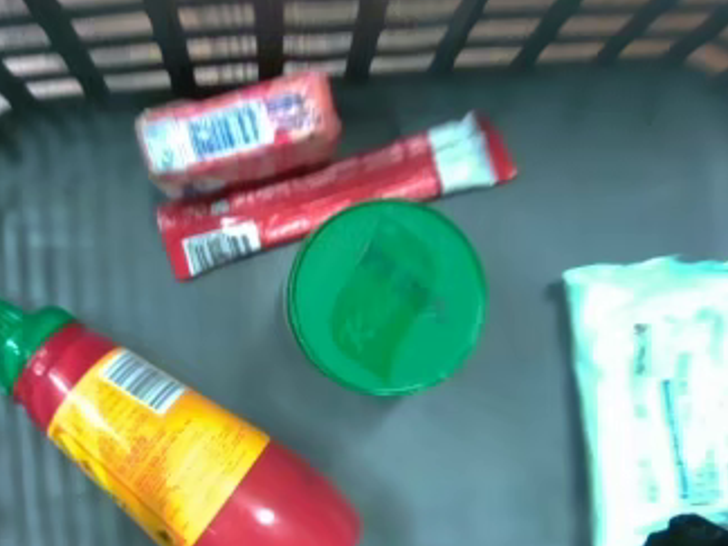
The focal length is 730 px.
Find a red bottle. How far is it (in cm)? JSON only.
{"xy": [237, 508], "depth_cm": 25.6}
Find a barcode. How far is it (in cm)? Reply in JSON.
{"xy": [147, 385], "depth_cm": 27.4}
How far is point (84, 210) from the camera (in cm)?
31.4
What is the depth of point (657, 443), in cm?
29.7
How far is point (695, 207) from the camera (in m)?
0.32
